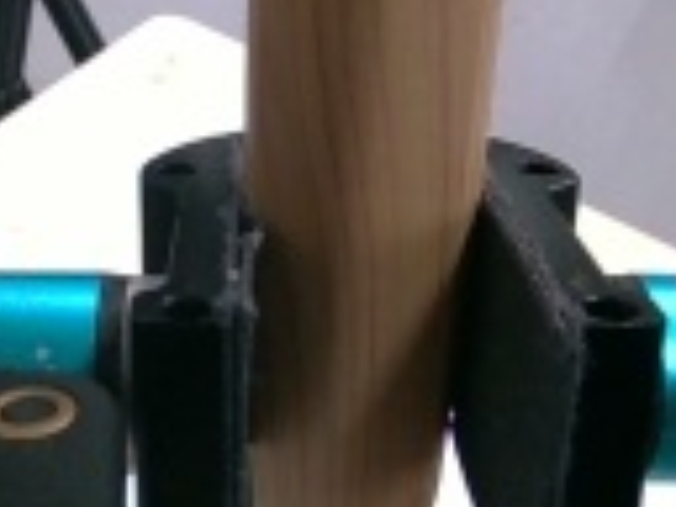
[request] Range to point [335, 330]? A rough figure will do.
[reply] Point [335, 330] sits about 0.09m away.
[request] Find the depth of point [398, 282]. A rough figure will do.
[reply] It's roughly 0.09m from the lens.
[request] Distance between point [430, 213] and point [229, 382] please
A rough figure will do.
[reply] Looks like 0.02m.
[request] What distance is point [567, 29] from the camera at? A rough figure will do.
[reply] It's roughly 2.41m from the lens.
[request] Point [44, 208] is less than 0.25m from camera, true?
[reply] no
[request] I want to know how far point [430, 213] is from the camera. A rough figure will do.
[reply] About 0.09m.
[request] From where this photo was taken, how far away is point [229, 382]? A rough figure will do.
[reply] Around 0.08m.
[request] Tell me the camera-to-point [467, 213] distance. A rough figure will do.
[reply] The depth is 0.09m.
